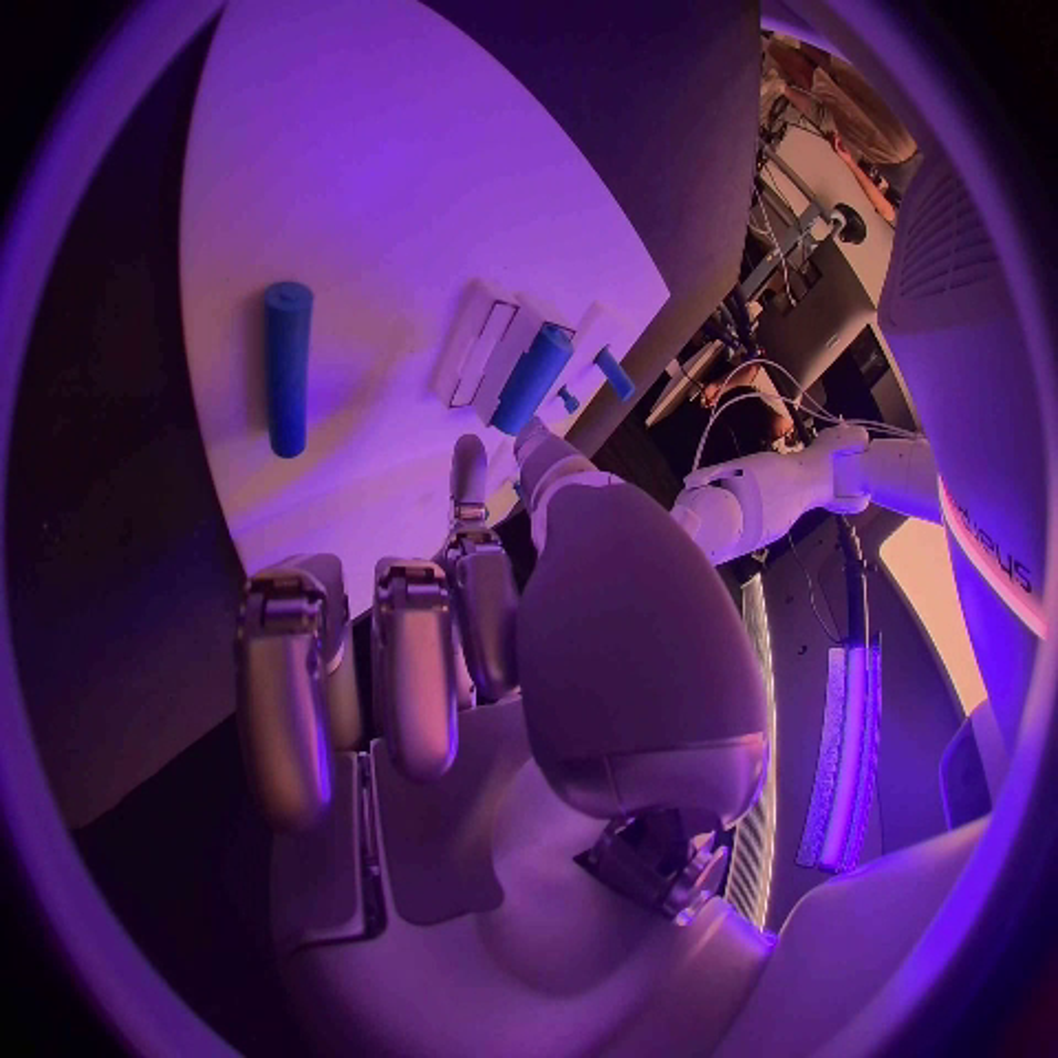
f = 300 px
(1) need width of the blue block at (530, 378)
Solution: 2.3 cm
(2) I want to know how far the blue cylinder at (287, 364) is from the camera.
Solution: 6.5 cm
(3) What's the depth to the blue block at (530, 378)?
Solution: 15.6 cm
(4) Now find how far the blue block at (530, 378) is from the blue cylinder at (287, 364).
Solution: 11.9 cm
